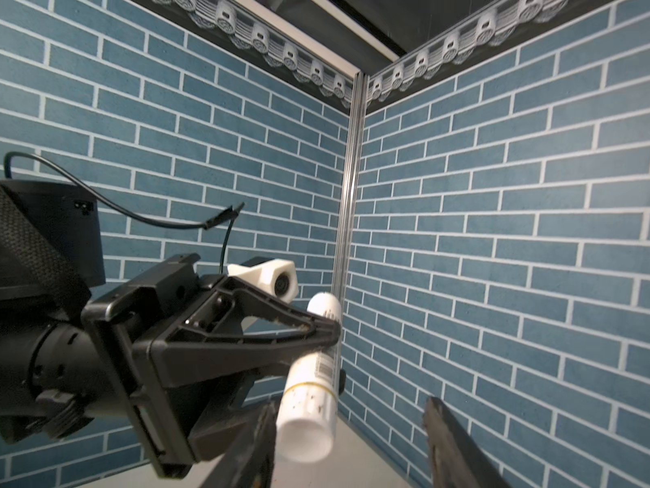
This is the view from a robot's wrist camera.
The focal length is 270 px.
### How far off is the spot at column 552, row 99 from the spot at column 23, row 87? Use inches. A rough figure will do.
34 in

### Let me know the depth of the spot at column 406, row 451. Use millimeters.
605 mm

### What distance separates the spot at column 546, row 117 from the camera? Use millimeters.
443 mm

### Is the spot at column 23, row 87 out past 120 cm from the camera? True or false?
false

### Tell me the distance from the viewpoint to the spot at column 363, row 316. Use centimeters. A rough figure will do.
77 cm

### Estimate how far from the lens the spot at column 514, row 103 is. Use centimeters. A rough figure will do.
49 cm

